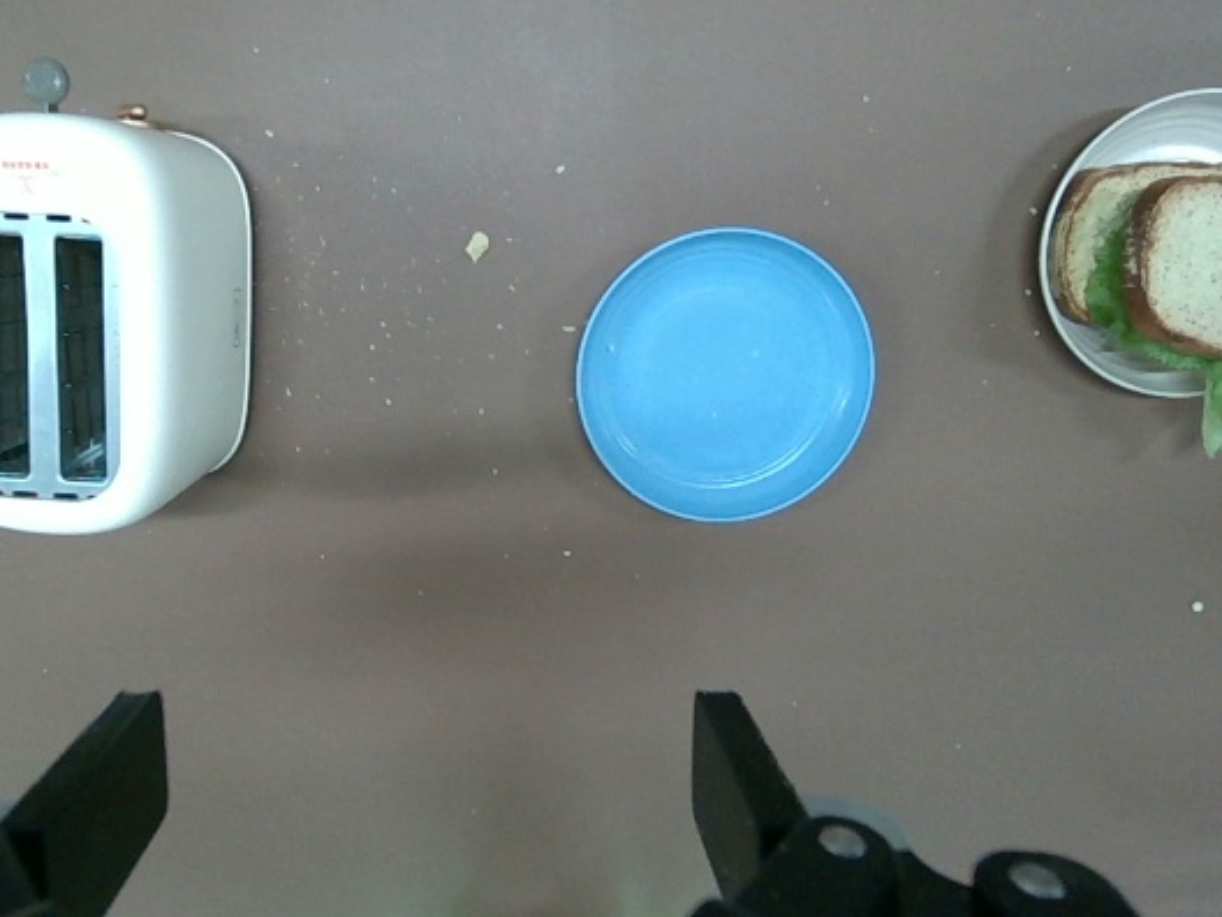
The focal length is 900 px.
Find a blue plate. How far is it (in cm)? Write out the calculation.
Location: (725, 350)
Edges: (577, 375), (873, 375)
Size in the image = 873 − 577 = 296 px
Physical size ≈ 19.7 cm
Depth = focal length × physical size ÷ size in the image = 900 × 19.7 ÷ 296 = 59.9 cm
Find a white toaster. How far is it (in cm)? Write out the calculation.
Location: (77, 336)
Edges: (68, 532), (79, 115)
Size in the image = √((79 − 68)² + (532 − 115)²) = 417 px
Physical size ≈ 21.7 cm
Depth = focal length × physical size ÷ size in the image = 900 × 21.7 ÷ 417 = 46.8 cm
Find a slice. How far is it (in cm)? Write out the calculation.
Location: (1172, 258)
Edges: (1173, 179), (1173, 346)
Size in the image = 346 − 179 = 167 px
Physical size ≈ 9.9 cm
Depth = focal length × physical size ÷ size in the image = 900 × 9.9 ÷ 167 = 53.4 cm
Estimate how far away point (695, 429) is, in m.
0.622
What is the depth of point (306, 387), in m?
0.629
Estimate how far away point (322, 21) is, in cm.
58.9
